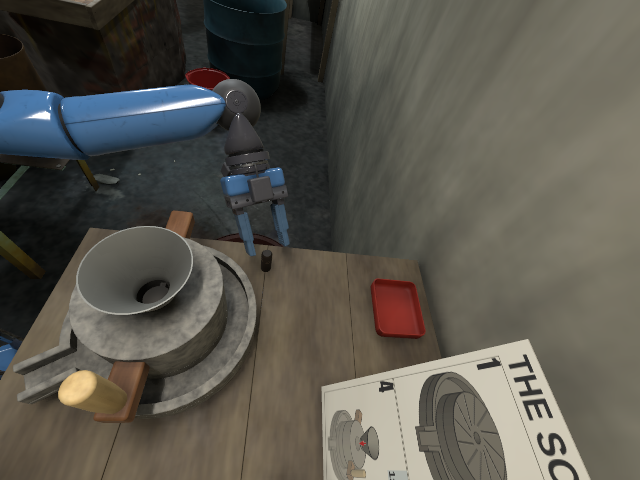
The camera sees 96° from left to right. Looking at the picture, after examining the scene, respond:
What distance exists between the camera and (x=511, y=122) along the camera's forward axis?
436 millimetres

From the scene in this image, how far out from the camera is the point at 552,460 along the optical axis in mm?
234

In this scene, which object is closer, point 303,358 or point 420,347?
point 303,358

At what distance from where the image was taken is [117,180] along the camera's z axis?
5.306 ft

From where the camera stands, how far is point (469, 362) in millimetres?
308

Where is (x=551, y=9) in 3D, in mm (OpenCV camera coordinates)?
(311, -309, 388)

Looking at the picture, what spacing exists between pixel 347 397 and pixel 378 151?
2.733ft

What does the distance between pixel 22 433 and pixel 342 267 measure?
52.0 cm

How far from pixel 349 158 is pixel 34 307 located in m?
1.51

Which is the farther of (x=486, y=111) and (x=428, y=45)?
(x=428, y=45)

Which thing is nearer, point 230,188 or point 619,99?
point 619,99

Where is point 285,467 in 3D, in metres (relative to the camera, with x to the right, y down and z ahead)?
(-0.047, 0.311, 0.395)

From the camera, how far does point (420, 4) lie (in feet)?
2.64

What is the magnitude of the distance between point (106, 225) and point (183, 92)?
140.1cm

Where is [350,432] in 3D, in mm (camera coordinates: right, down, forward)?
(41, 257, 386)

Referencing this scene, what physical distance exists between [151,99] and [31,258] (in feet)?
4.71

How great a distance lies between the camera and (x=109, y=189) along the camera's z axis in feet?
5.25

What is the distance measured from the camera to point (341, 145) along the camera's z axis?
1683 millimetres

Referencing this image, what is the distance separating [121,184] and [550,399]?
196.6 centimetres

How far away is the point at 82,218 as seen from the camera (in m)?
1.46

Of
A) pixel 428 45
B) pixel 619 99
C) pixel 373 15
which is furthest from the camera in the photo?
pixel 373 15

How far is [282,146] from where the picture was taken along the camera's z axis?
2.11 metres

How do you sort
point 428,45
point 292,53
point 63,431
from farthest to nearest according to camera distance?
1. point 292,53
2. point 428,45
3. point 63,431
